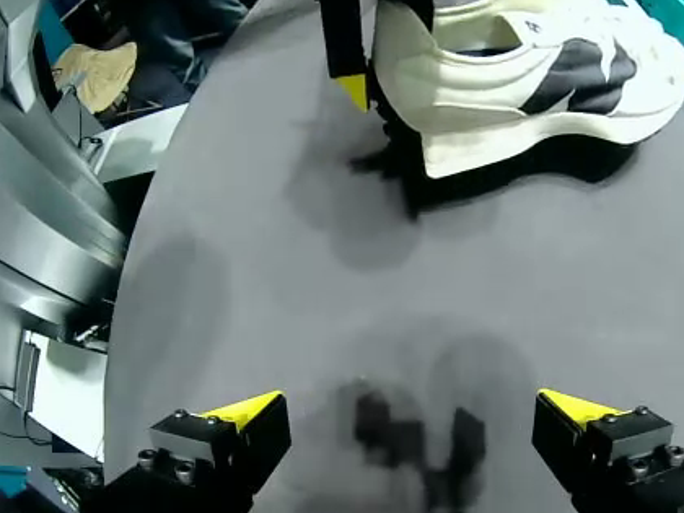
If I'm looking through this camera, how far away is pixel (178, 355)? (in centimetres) approx. 26 centimetres
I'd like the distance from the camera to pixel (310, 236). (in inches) approx. 11 inches
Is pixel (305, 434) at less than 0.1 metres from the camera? no
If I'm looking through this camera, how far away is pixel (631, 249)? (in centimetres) approx. 21 centimetres
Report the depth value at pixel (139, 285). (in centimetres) approx. 30 centimetres
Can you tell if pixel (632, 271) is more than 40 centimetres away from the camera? no
